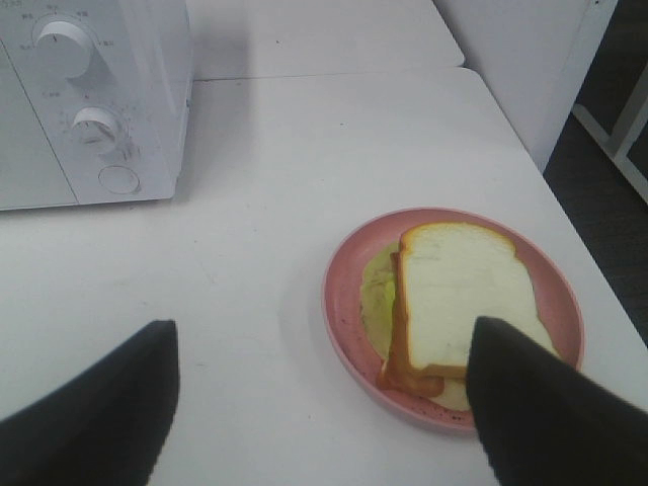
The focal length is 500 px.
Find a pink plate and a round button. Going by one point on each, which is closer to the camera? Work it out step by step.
Pink plate: pixel (559, 311), depth ≈ 42.2 cm
Round button: pixel (64, 46), depth ≈ 37.1 cm
Compare the depths: 37.1 < 42.2
Closer: round button
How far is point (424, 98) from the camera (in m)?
0.67
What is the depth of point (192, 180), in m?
0.56
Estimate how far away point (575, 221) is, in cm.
148.4
